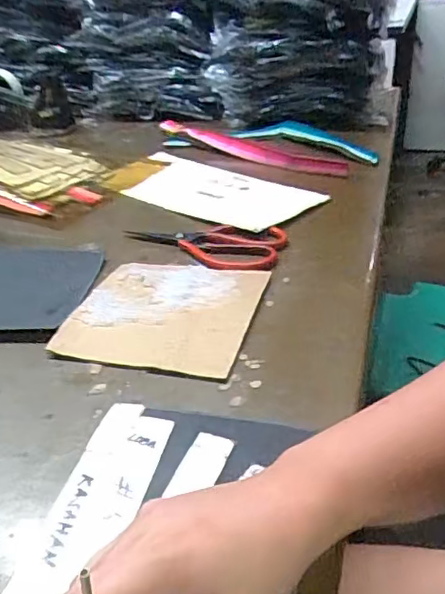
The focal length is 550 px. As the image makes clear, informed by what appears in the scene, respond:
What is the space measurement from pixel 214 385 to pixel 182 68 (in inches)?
31.07

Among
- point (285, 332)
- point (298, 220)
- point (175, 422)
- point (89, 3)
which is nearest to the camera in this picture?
point (175, 422)

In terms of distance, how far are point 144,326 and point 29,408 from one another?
118 millimetres

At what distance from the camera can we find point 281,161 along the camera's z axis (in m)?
0.82

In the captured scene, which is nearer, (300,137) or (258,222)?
(258,222)

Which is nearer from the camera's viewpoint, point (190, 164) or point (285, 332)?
point (285, 332)

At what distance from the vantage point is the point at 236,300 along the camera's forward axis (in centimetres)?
50.1

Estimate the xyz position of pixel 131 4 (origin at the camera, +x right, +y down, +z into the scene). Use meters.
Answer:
(-0.164, -0.524, 0.993)

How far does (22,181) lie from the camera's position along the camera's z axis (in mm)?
759

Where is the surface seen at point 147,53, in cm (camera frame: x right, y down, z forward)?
(-14.2, -45.8, 104.1)

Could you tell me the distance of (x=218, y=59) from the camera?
94.2cm

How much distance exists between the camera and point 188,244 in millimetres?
606

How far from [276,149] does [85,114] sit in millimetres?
476

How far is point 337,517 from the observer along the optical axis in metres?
0.24

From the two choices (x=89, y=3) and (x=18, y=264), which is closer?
(x=18, y=264)

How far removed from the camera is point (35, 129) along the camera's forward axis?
3.521 ft

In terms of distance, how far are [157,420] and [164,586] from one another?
17.7 centimetres

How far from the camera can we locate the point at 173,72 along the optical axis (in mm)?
1036

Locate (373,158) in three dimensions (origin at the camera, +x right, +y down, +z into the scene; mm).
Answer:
(220, -202, 799)

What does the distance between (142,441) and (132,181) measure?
548 mm

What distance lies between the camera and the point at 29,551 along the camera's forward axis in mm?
299

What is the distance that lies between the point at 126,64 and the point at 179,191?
1.474 feet

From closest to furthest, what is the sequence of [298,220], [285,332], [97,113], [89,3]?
[285,332], [298,220], [89,3], [97,113]
